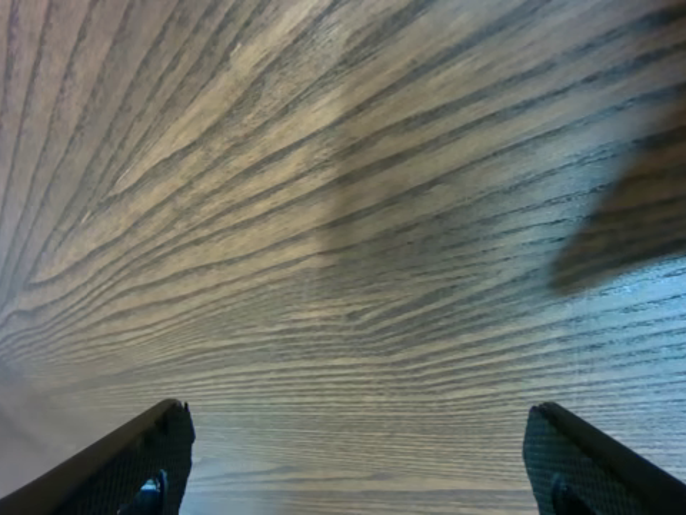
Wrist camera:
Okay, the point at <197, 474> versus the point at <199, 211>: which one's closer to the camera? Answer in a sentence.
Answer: The point at <199, 211> is in front.
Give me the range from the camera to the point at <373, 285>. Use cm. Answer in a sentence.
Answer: Its depth is about 12.9 centimetres.
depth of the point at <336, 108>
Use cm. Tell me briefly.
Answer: Maybe 9.8 centimetres.
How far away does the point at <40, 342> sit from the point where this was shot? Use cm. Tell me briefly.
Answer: Looks like 33.7 centimetres.
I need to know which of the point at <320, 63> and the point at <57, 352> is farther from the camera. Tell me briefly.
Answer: the point at <57, 352>
